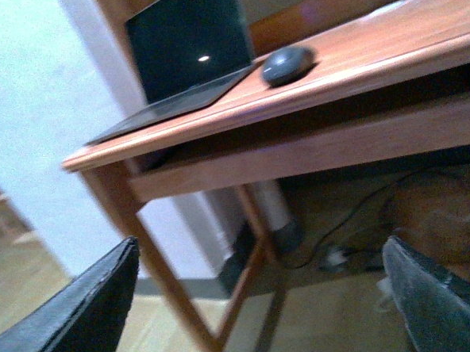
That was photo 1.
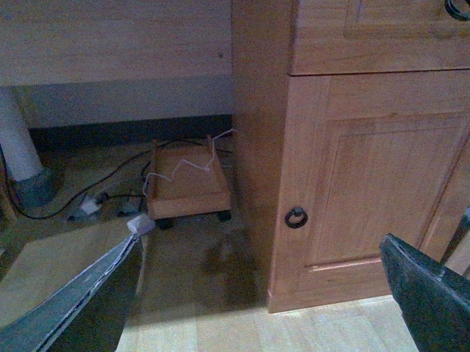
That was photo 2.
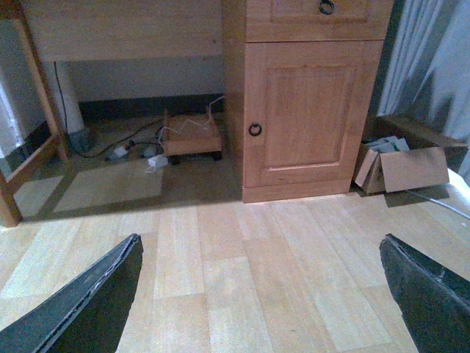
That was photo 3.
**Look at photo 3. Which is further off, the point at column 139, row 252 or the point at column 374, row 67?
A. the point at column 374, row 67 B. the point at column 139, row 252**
A

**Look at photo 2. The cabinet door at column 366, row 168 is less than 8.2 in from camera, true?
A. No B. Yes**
A

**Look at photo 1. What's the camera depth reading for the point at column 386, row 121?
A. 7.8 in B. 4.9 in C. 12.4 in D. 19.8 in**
C

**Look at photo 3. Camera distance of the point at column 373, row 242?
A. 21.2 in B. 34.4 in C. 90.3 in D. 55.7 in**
B

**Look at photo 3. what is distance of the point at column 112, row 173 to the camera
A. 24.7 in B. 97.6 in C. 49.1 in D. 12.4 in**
C

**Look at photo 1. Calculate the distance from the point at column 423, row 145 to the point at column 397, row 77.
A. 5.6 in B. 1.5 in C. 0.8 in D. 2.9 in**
D

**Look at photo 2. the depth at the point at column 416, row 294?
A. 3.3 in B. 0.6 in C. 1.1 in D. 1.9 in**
A

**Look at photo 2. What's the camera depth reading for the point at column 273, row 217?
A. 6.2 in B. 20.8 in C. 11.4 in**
B

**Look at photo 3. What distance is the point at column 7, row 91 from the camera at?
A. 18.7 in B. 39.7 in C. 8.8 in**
B

